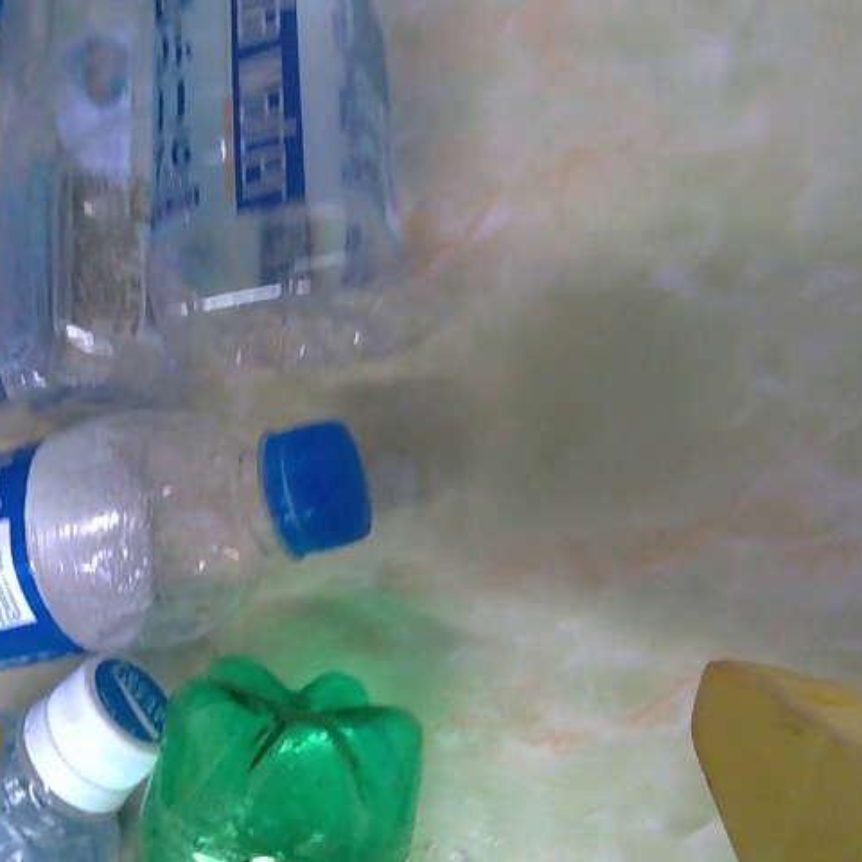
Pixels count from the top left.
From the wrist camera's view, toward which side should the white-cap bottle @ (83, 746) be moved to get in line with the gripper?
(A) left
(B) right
(B) right
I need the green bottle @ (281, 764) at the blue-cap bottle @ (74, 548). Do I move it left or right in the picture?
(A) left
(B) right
(A) left
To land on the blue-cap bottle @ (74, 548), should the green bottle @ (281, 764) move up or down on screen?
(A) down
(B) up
(B) up
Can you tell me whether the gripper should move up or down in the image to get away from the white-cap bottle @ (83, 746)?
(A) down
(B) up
(B) up
